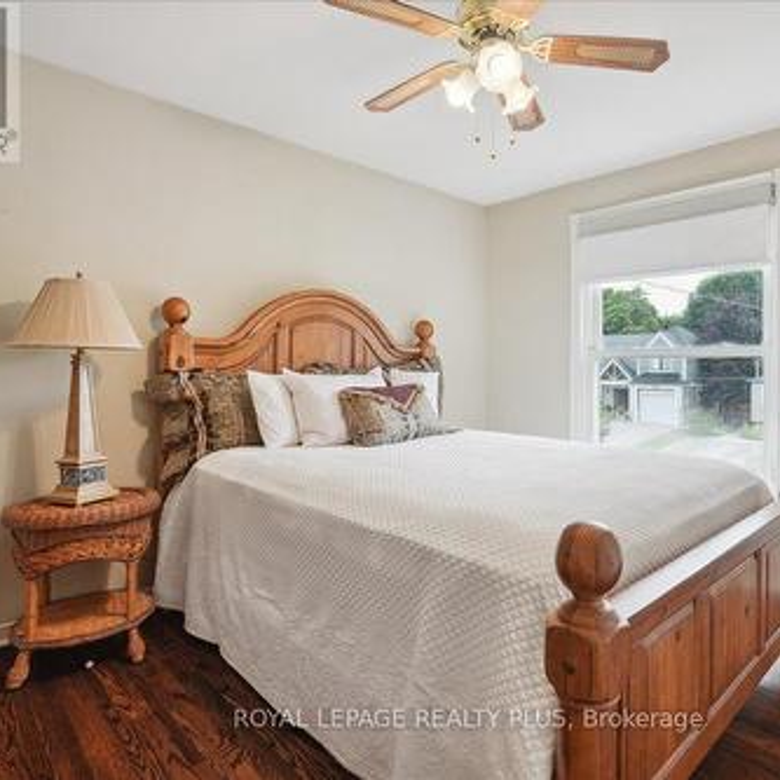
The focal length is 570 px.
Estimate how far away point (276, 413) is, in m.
2.725
